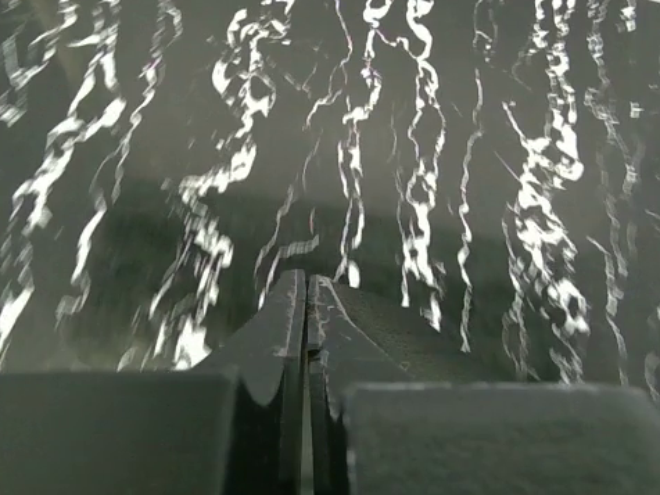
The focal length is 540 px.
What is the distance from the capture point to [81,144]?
396 millimetres

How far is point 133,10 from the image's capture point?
426 millimetres

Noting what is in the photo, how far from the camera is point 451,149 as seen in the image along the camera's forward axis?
0.458 metres

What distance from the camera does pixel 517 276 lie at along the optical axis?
0.447 meters

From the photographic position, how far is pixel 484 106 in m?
0.474

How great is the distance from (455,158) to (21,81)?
35.0 cm

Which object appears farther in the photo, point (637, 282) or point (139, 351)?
point (637, 282)

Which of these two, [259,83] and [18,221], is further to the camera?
[259,83]

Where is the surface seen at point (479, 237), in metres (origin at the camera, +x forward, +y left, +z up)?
(0.446, -0.122, 0.008)

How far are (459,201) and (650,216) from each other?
0.183 metres

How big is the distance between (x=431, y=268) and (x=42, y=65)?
0.342 metres

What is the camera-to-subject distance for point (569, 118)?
490mm

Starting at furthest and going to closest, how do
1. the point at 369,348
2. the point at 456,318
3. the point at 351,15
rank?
1. the point at 351,15
2. the point at 456,318
3. the point at 369,348

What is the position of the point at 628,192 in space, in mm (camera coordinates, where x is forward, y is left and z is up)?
(486, -268, 50)

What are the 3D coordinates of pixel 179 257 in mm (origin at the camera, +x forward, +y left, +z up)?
(395, 110, -7)

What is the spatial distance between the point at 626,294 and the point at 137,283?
0.396 metres

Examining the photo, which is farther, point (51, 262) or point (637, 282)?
point (637, 282)

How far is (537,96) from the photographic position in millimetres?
488

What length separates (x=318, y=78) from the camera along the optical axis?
447mm

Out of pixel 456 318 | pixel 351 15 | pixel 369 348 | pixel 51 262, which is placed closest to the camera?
pixel 369 348

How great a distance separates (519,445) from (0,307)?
1.338 ft

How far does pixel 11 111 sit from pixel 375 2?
12.35 inches

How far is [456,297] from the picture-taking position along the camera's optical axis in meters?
0.432
